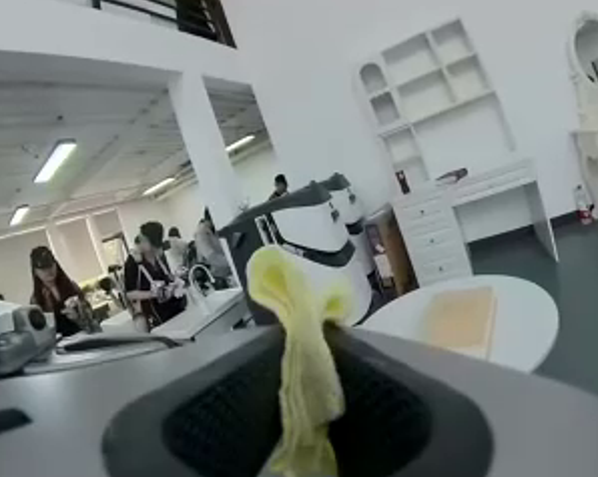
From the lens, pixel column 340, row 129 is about 261.5 cm away.
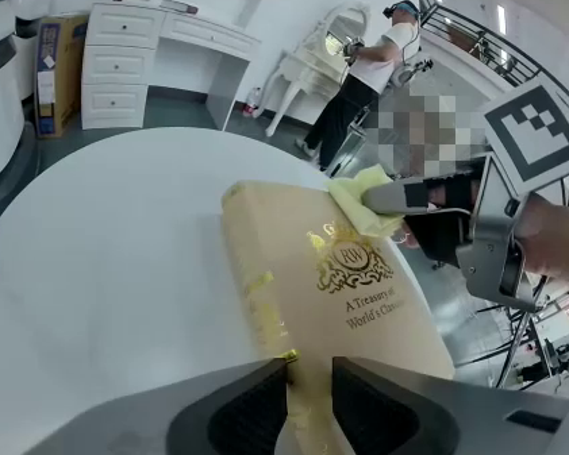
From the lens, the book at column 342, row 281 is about 13.0 cm away.
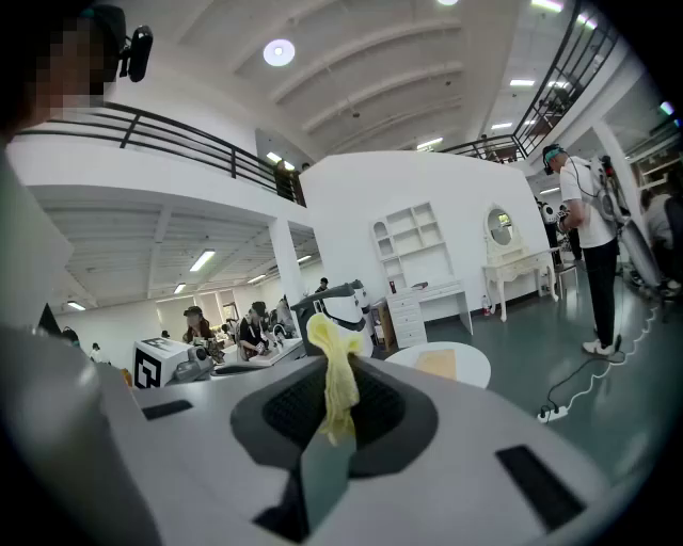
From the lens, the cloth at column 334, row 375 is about 9.2 cm away.
